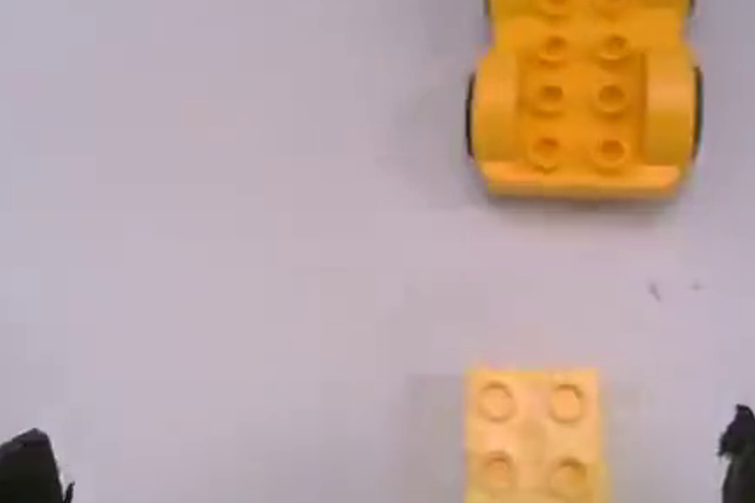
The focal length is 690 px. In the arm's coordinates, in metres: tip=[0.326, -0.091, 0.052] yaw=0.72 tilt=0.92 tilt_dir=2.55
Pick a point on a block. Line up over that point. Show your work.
Block: pixel (537, 475)
Where the gripper would land: (493, 486)
Error right in the picture ≈ 0.010 m
Error up in the picture ≈ 0.002 m
Picture right, in the arm's axes = (cos(yaw), sin(yaw)) = (cos(0.72), sin(0.72)) = (0.752, 0.659)
Picture up, in the arm's axes = (-sin(yaw), cos(yaw)) = (-0.659, 0.752)
Move = error right × picture right + error up × picture up = 0.010 × (0.752, 0.659) + 0.002 × (-0.659, 0.752) = (0.006, 0.008) m
New position = tip + move = (0.326, -0.091) + (0.006, 0.008) = (0.332, -0.083) m
Length of the move = √(0.006² + 0.008²) = 0.010 m
Lined up before the move (within 0.02 m)? 0.010 < 0.02, so yes
